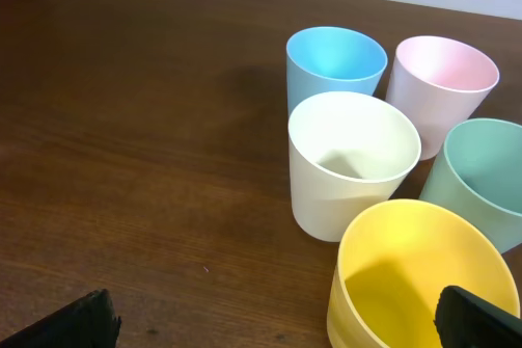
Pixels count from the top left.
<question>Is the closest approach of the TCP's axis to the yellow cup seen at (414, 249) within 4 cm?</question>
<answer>nope</answer>
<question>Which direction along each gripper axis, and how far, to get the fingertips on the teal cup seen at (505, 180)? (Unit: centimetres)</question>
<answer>right 15.6 cm / down 2.5 cm / forward 13.9 cm</answer>
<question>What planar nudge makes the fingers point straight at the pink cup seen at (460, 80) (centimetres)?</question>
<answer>right 15.0 cm / up 2.9 cm</answer>
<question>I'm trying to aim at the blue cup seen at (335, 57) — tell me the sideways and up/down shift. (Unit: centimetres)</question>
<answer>right 4.7 cm / up 4.5 cm</answer>
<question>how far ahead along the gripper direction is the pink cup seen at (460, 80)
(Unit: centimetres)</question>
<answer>approx. 22.0 cm</answer>
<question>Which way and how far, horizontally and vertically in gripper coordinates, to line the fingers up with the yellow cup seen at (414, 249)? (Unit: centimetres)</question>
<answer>right 7.4 cm / down 4.0 cm</answer>
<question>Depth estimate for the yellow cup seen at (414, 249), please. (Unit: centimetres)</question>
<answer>approx. 18.4 cm</answer>
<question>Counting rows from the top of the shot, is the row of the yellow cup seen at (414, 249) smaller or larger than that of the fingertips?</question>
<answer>smaller</answer>
